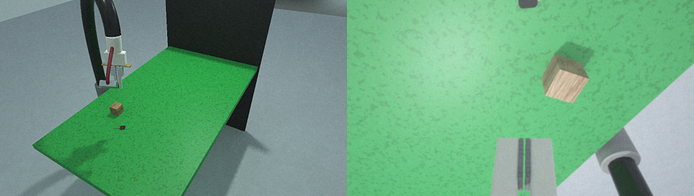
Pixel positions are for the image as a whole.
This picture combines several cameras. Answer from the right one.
Relative to the jaws, the side-to-side position of the cube at pixel (564, 79) is 5.5 cm to the right.
From the viewpoint of this photo, the cube at pixel (564, 79) is 29.9 cm away.
